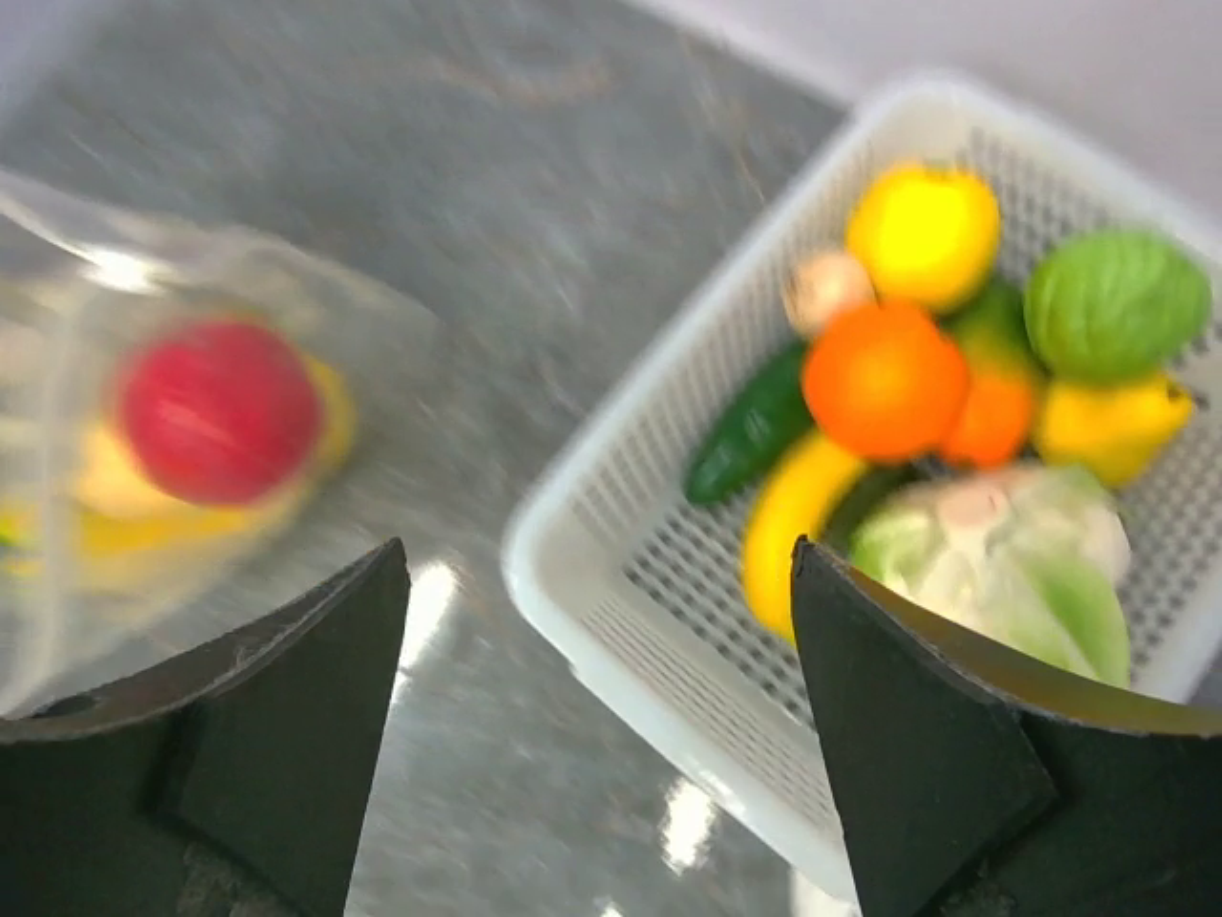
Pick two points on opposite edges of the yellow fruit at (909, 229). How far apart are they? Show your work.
Physical size ≈ 7.6 cm
Endpoints: (852, 214), (997, 253)
Apparent size = √((997 - 852)² + (253 - 214)²) = 150 px
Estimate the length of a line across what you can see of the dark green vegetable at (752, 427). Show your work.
Physical size ≈ 3.8 cm
Endpoints: (729, 404), (779, 454)
Apparent size = √((779 - 729)² + (454 - 404)²) = 71 px
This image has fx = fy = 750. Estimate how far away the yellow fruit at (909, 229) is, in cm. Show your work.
Depth = focal length × physical size / apparent size = 750 × 7.6 / 150 = 38.0 cm
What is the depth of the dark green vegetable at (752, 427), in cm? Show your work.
Depth = focal length × physical size / apparent size = 750 × 3.8 / 71 = 40.1 cm
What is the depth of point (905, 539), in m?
0.371
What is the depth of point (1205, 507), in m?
0.352
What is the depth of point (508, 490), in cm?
44.5
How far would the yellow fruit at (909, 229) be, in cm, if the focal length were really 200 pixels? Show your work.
Depth = focal length × physical size / apparent size = 200 × 7.6 / 150 = 10.1 cm
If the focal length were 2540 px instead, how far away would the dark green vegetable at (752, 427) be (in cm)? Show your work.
Depth = focal length × physical size / apparent size = 2540 × 3.8 / 71 = 135.9 cm
